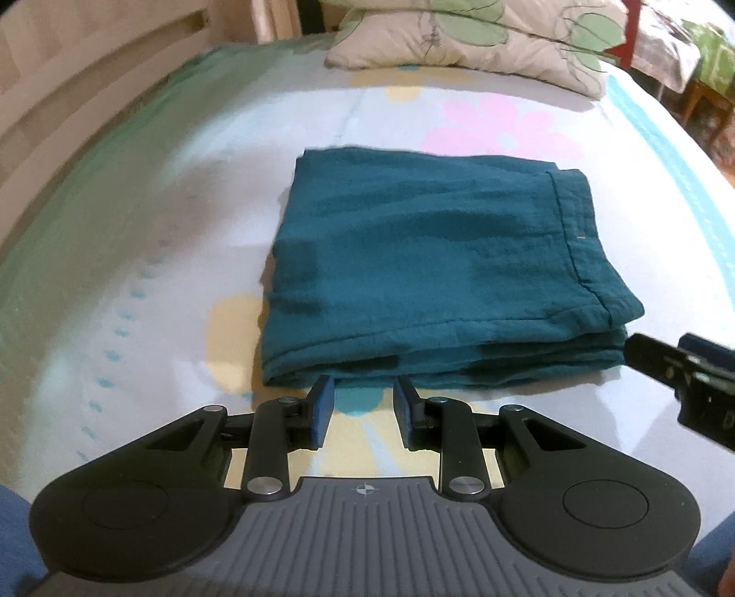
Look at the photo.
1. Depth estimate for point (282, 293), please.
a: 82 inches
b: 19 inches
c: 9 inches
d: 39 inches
c
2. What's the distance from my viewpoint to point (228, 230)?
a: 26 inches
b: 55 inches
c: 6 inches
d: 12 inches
d
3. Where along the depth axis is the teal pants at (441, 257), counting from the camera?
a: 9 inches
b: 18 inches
a
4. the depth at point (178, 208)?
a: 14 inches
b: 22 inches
a
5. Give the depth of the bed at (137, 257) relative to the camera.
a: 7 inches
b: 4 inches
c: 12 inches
c
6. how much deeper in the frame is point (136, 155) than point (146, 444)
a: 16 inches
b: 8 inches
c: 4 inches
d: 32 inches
a
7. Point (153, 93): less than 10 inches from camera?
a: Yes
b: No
b
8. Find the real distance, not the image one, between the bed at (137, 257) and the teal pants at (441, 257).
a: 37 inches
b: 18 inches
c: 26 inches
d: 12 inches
d
